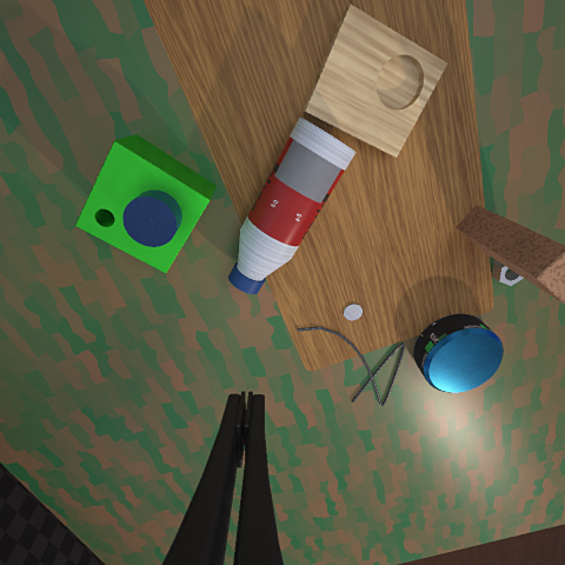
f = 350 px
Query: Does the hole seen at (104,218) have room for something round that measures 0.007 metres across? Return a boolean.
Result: true
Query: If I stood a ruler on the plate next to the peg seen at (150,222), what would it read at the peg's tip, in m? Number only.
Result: 0.020
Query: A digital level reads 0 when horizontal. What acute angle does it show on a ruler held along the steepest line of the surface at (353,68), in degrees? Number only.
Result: 0
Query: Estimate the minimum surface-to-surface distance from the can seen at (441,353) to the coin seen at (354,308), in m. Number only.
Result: 0.072
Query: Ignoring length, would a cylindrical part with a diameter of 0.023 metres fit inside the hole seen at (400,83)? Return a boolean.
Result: true
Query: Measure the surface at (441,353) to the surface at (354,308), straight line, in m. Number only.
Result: 0.098
